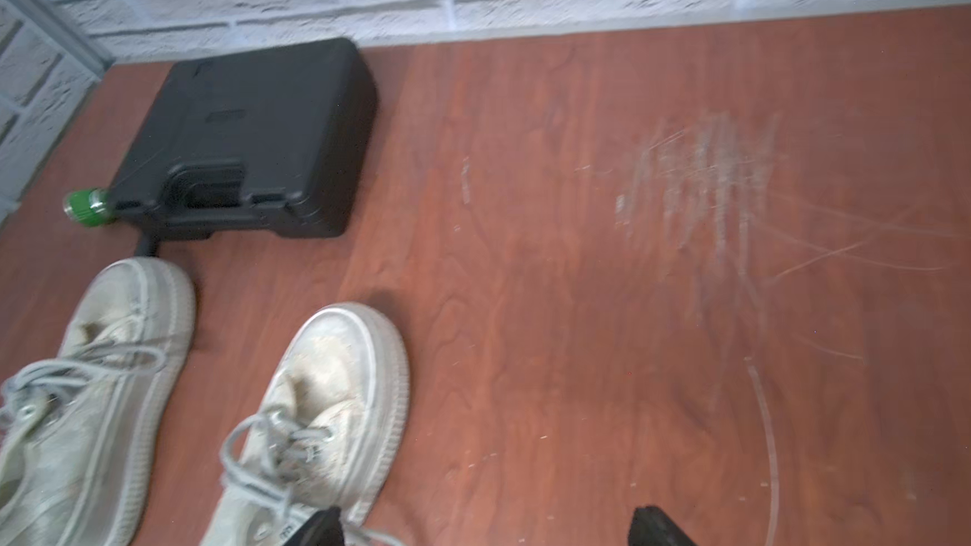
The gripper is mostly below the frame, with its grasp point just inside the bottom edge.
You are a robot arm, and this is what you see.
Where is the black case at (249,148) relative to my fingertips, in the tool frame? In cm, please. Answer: left 21.0 cm, up 6.7 cm, forward 28.9 cm
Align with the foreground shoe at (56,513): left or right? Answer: left
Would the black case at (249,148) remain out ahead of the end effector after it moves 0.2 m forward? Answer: yes
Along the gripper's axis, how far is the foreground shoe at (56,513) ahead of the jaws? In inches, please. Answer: 4.4 in
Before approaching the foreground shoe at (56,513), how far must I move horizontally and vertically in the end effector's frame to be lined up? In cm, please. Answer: left 30.3 cm, down 14.3 cm
